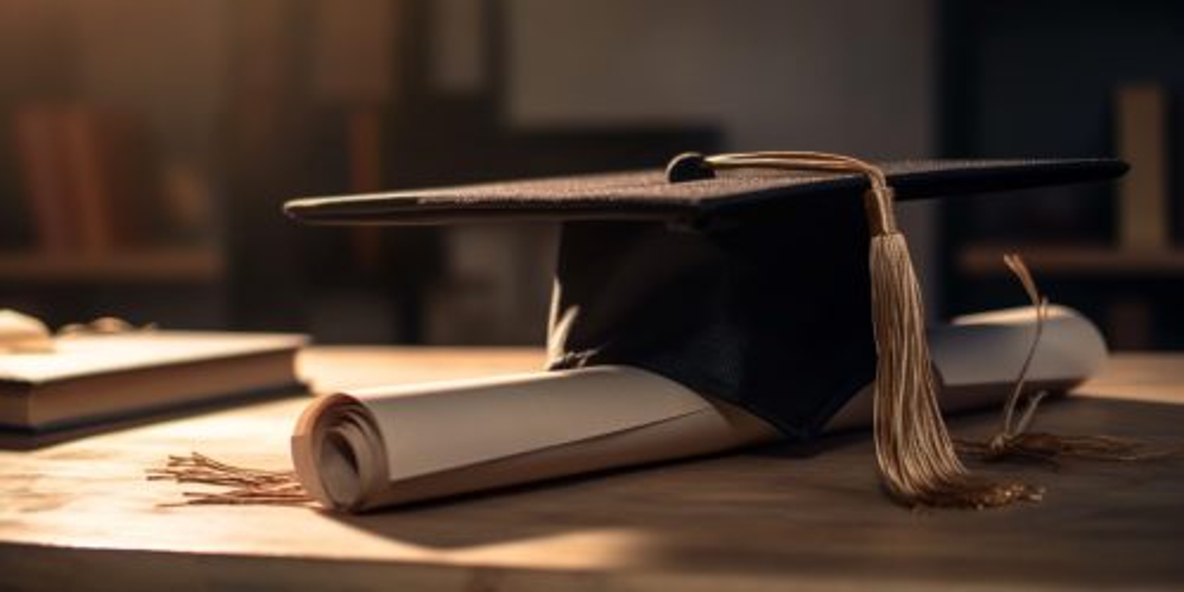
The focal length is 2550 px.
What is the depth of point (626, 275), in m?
1.011
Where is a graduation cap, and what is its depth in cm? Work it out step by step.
Position in the image: (747, 287)
Opposite edges: (292, 202), (1031, 493)
Apparent size = sqrt((1031 - 292)^2 + (493 - 202)^2) = 794 px
Physical size ≈ 31.0 cm
Depth = focal length * physical size / apparent size = 2550 * 31.0 / 794 = 99.6 cm
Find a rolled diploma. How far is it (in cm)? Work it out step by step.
Position in the image: (619, 415)
Opposite edges: (299, 465), (1102, 344)
Apparent size = sqrt((1102 - 299)^2 + (465 - 344)^2) = 812 px
Physical size ≈ 29.2 cm
Depth = focal length * physical size / apparent size = 2550 * 29.2 / 812 = 91.7 cm
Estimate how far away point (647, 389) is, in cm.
96.3
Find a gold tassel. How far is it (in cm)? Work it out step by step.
Position in the image: (898, 356)
Opposite edges: (818, 152), (960, 503)
Apparent size = sqrt((960 - 818)^2 + (503 - 152)^2) = 379 px
Physical size ≈ 13.7 cm
Depth = focal length * physical size / apparent size = 2550 * 13.7 / 379 = 92.2 cm
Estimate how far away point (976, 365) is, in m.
1.080
